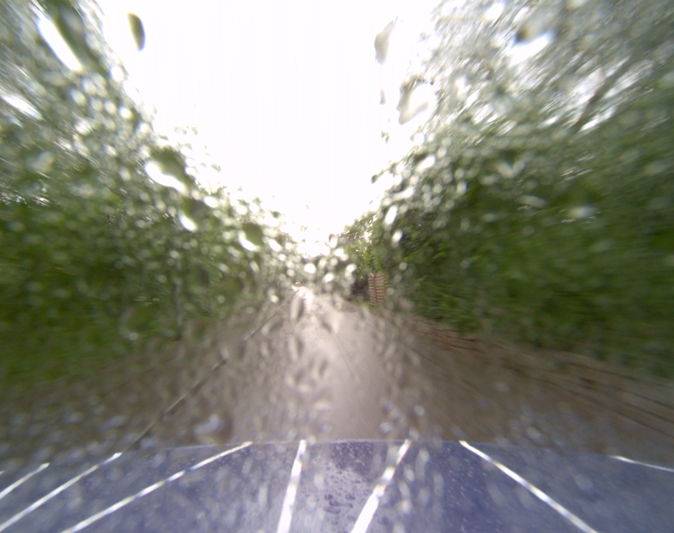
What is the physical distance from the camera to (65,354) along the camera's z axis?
460cm

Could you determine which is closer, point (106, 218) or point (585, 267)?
point (106, 218)

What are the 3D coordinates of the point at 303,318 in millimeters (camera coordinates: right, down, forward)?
(-1628, 2398, 13914)

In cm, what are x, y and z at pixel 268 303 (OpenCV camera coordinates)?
(-532, 282, 2279)

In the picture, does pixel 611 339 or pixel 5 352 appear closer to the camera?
pixel 611 339

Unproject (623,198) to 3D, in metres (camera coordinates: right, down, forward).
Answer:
(2.79, -0.65, 3.45)

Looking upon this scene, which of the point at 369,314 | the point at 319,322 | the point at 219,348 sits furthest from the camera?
the point at 369,314

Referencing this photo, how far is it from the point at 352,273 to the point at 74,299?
20858 millimetres

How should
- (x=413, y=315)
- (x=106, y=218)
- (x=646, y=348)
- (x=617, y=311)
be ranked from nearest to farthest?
1. (x=106, y=218)
2. (x=646, y=348)
3. (x=617, y=311)
4. (x=413, y=315)

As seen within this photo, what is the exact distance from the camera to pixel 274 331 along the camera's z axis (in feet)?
35.9

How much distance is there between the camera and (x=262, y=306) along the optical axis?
20387mm

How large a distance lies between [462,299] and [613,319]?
279 centimetres

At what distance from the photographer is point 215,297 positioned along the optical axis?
12.1m

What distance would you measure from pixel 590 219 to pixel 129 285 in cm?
851

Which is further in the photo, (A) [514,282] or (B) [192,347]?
(B) [192,347]

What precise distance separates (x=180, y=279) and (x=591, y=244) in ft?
31.0

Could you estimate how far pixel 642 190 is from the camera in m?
3.39

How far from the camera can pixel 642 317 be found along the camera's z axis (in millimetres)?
3074

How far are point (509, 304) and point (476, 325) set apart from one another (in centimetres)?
105

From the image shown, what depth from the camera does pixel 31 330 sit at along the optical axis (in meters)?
4.33

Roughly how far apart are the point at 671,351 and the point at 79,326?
800 centimetres

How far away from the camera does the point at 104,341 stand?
4.97 m

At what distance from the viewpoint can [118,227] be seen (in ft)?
21.0
